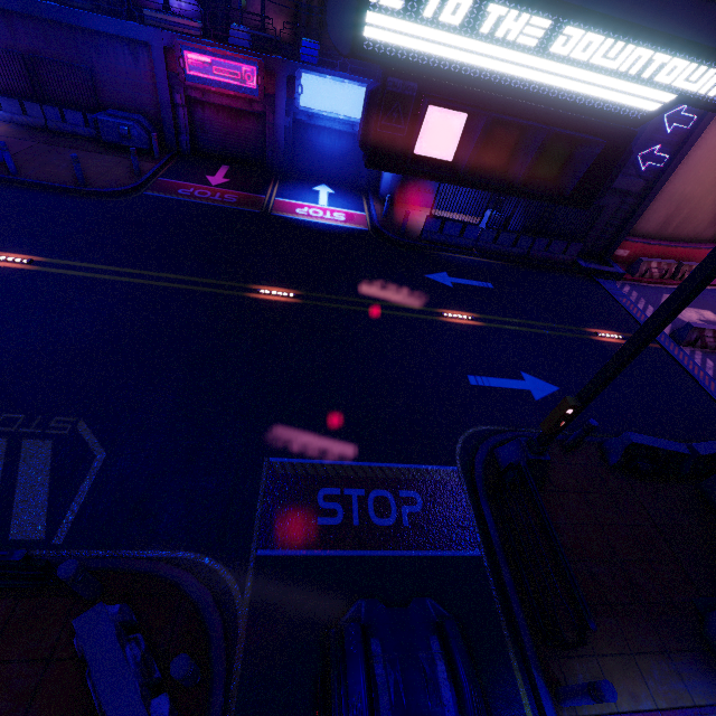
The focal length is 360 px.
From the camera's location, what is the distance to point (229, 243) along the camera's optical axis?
13172 mm

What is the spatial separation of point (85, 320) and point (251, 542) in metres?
7.17

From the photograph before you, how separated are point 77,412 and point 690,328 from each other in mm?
19770

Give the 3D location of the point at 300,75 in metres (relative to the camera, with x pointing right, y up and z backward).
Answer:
(-2.61, 12.81, -16.23)

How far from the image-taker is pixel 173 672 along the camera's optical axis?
13.0 feet

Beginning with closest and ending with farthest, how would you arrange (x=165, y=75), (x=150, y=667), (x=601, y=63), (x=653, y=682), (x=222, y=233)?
(x=601, y=63), (x=150, y=667), (x=653, y=682), (x=222, y=233), (x=165, y=75)

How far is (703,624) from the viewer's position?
646cm

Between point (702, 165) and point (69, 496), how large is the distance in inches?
1020

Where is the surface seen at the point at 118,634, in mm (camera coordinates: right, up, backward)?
(-2917, -3366, -4352)

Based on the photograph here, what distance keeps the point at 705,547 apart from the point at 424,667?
725 cm

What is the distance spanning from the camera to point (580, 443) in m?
9.09

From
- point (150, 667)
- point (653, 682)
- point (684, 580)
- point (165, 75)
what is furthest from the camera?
point (165, 75)

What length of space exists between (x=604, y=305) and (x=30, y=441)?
19.3 meters

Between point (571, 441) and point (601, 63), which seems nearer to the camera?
point (601, 63)

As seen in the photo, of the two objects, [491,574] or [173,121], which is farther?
[173,121]

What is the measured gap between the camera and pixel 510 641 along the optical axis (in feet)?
19.3

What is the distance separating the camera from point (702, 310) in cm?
1712

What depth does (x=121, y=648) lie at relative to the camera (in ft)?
13.7

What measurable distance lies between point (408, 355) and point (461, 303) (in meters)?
4.05

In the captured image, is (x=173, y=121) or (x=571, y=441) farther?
(x=173, y=121)

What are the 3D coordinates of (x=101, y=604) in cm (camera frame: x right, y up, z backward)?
(-315, -303, -439)

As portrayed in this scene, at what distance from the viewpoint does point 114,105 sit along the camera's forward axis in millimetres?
17078

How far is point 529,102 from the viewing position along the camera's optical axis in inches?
126
